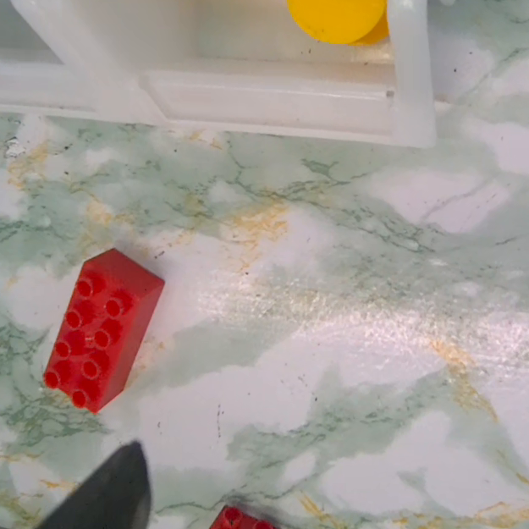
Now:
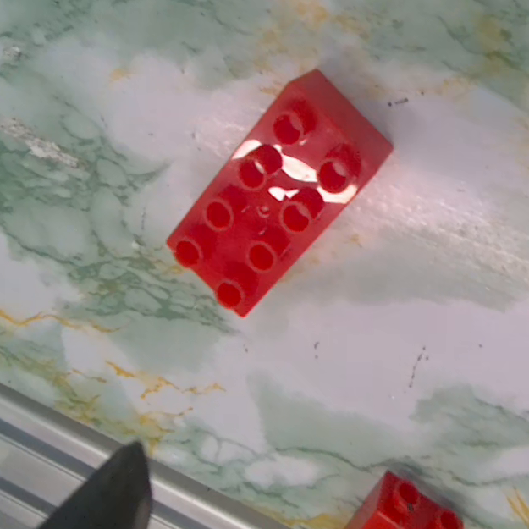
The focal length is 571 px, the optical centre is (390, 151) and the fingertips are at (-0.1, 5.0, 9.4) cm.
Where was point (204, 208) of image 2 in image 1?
[55, 348]
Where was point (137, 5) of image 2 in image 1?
[14, 239]
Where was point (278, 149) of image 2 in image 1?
[84, 300]
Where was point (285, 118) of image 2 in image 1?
[83, 281]
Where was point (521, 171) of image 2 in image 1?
[233, 275]
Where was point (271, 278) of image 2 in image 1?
[105, 382]
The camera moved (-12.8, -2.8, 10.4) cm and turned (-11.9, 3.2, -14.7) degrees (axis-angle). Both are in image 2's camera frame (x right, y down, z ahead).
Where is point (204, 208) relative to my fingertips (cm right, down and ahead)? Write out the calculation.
In image 1: (55, 348)
Lens distortion: small
Corrected for the turn = (55, 348) rotated by (11.9, -3.2, 14.7) degrees = (-2, 134)
Disparity in x = -2 - 204 = -206 px
Pixels from centre = -2 - 390 = -392 px
Depth = (focal length * move right - pixels from centre * move ahead) / disparity = (571 * (-12.8) - (-392) * 10.4) / (-206) = (-7308.8 - (-4076.8)) / (-206) = -3232 / (-206) = 15.7 cm
Right of the camera = (x - centre x) * depth / focal length = (204 - 390) * 15.7 / 571 = -5.1 cm
Down from the camera = (y - centre y) * depth / focal length = (208 - 151) * 15.7 / 571 = 1.6 cm
From the fingertips = (right, down, depth) - fingertips = (-5.1, 1.6, 15.7) - (-0.1, 5.0, 9.4) = (-5.0, -3.4, 6.3) cm
Between the fingers? no
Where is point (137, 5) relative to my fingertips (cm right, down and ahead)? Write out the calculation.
In image 1: (14, 239)
Lens distortion: small
Corrected for the turn = (14, 239) rotated by (11.9, -3.2, 14.7) degrees = (-31, 15)
Disparity in x = -31 - 137 = -168 px
Pixels from centre = -31 - 390 = -421 px
Depth = (focal length * move right - pixels from centre * move ahead) / disparity = (571 * (-12.8) - (-421) * 10.4) / (-168) = (-7308.8 - (-4378.4)) / (-168) = -2930.4 / (-168) = 17.4 cm
Right of the camera ~ -7.8 cm
Down from the camera ~ -4.2 cm
From the fingertips = (right, down, depth) - fingertips = (-7.8, -4.2, 17.4) - (-0.1, 5.0, 9.4) = (-7.7, -9.2, 8.0) cm
Between the fingers? no
